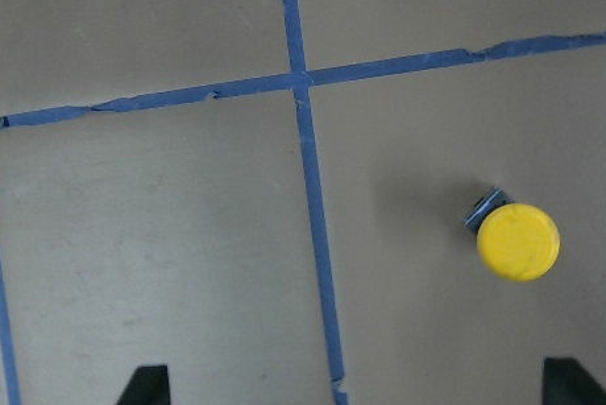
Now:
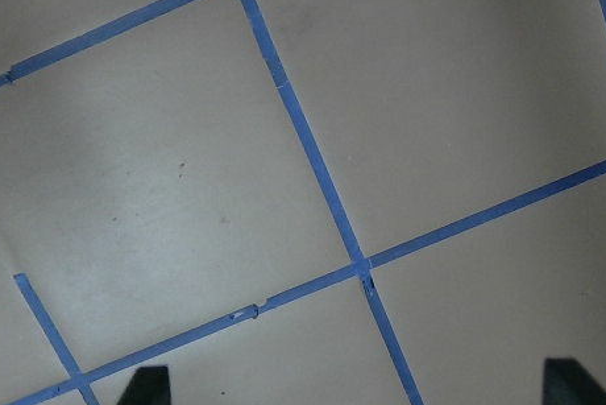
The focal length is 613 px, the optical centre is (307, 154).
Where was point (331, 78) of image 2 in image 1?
[35, 254]
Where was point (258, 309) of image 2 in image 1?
out of view
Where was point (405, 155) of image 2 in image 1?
[88, 356]
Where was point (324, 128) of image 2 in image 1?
[18, 301]
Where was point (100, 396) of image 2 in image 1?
out of view
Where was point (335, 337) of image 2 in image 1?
out of view
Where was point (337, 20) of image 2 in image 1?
[53, 199]
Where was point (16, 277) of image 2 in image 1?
out of view
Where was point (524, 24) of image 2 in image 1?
[233, 262]
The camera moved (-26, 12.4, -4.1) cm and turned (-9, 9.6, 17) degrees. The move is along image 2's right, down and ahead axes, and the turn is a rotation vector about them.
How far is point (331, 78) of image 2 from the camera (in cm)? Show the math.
Match in image 1: (35, 254)
Lens distortion: small
Corrected for the turn = (35, 254) rotated by (9, -9.6, -17) degrees = (-58, 258)
Parallax in x = -58 − 331 = -389 px
Pixels from centre = -58 − 307 = -365 px
Depth = (focal length × move right − pixels from centre × move ahead) / parallax = (613 × (-26) − (-365) × (-4.1)) / (-389) = (-15938 − 1496.5) / (-389) = -17434.5 / (-389) = 44.8 cm
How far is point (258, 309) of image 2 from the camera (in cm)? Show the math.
Match in image 1: out of view, so can't triangulate
Estimated depth ≈ 48.8 cm
